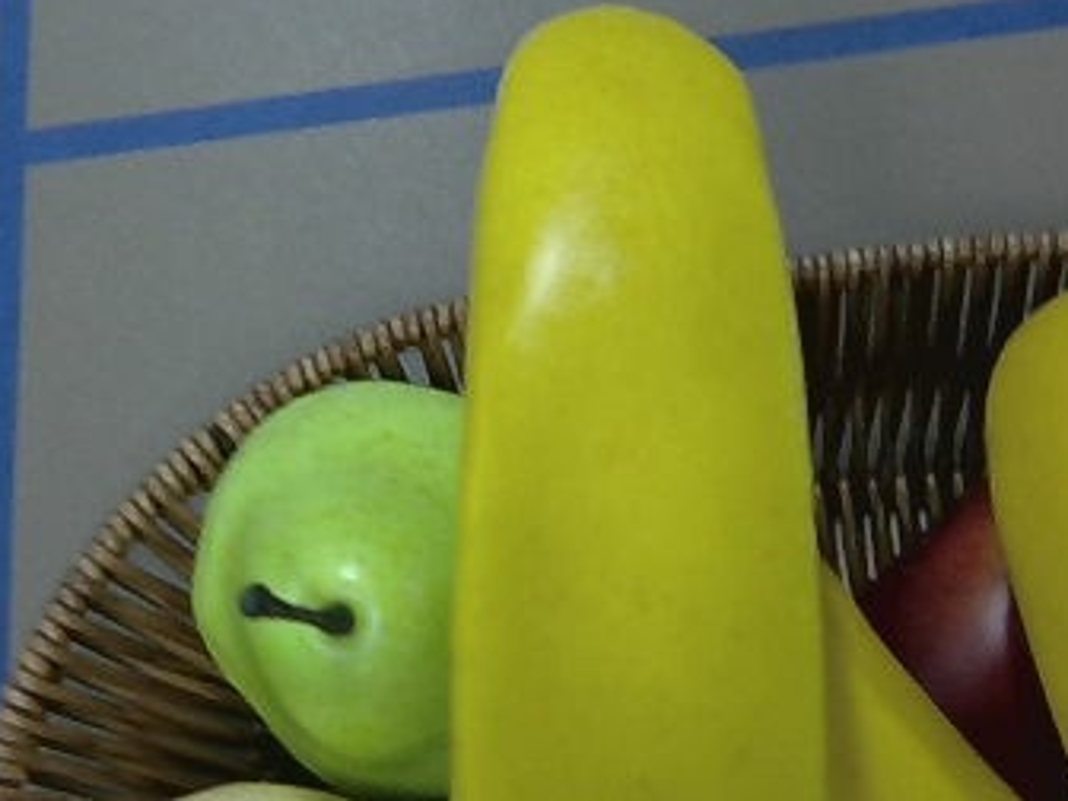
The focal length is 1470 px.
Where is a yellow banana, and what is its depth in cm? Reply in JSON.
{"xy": [637, 732], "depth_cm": 12.0}
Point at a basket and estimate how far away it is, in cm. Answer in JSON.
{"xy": [112, 723], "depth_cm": 27.3}
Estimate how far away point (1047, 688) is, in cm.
20.6
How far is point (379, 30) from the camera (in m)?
0.368
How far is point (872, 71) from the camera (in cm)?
35.1
